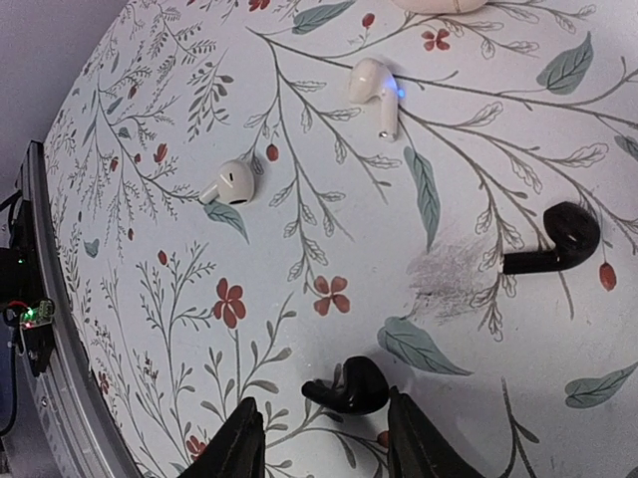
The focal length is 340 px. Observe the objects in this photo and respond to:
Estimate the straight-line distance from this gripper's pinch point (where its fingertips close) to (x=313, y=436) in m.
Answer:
0.026

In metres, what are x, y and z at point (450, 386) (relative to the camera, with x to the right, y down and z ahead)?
(0.040, 0.046, 0.092)

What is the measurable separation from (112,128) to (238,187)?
0.525 feet

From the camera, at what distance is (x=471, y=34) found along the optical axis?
0.340 ft

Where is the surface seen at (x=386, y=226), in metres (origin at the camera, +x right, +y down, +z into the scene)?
(0.021, -0.003, 0.109)

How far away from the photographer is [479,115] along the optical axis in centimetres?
10.0

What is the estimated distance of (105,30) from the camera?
312mm

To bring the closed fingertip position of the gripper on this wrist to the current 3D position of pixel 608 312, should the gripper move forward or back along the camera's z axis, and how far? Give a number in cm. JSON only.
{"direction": "back", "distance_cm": 2.0}

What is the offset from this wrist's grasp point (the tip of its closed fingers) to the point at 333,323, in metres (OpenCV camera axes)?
(0.003, -0.023, 0.020)

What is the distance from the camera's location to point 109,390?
0.562ft

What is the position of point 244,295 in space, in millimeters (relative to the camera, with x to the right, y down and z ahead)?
(-30, 23, 131)

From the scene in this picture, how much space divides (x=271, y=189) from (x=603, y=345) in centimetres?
12.9

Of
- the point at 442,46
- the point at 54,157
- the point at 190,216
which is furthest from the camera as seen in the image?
the point at 54,157

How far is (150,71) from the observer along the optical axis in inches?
7.88

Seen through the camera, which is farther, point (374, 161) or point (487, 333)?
point (374, 161)

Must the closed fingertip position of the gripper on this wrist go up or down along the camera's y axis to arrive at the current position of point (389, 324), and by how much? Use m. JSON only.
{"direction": "up", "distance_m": 0.025}

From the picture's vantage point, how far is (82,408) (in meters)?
0.188

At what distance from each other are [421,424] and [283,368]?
6.0 cm

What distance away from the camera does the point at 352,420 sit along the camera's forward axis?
10.4 centimetres

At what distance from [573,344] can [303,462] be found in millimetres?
102

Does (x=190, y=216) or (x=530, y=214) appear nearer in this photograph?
(x=530, y=214)

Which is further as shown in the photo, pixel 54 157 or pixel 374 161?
pixel 54 157

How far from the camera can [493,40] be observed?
0.326 feet

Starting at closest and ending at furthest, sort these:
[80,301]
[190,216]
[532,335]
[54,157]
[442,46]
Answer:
[532,335] < [442,46] < [190,216] < [80,301] < [54,157]

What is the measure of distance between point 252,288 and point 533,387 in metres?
0.105

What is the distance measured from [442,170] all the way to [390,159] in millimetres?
18

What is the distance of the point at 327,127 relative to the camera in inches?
4.93
